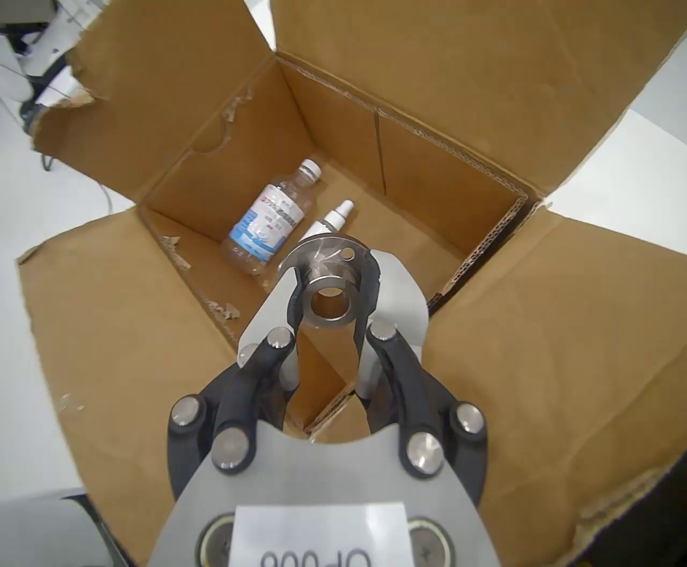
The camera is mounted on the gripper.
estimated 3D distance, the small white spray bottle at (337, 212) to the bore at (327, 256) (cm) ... 24
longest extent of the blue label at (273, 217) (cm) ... 9
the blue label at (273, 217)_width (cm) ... 6
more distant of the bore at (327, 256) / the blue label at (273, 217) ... blue label
